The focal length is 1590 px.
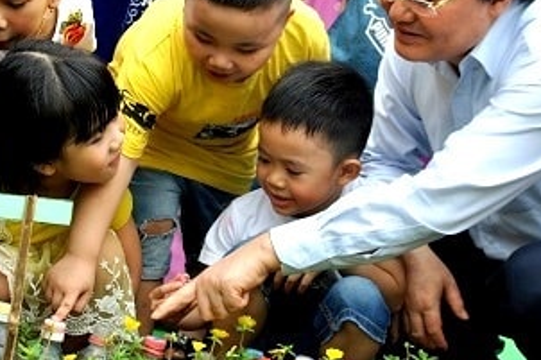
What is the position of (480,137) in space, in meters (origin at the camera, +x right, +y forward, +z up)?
(0.43, 3.28, 0.09)

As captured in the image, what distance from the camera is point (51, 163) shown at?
339 cm

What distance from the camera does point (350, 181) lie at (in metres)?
3.75

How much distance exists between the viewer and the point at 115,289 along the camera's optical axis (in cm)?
357

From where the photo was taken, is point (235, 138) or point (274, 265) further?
point (235, 138)

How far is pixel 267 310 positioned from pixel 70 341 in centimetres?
47

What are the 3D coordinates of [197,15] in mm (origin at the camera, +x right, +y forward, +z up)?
(-165, 3588, 374)

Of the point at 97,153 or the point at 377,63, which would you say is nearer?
the point at 97,153

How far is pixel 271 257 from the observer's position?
3.26 m

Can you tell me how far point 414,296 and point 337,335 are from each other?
0.20 meters

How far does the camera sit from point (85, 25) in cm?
390

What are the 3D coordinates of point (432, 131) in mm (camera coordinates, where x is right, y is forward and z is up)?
(374, 3674, 112)

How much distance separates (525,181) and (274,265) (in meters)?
0.56

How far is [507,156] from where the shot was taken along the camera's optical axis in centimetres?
330

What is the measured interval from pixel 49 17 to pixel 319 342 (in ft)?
3.25

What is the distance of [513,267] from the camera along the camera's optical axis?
11.2 ft

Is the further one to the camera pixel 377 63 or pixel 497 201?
pixel 377 63

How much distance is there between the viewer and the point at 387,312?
11.9 feet

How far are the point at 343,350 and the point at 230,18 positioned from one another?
0.80m

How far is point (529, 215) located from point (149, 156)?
3.19 feet

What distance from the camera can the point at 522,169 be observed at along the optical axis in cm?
332
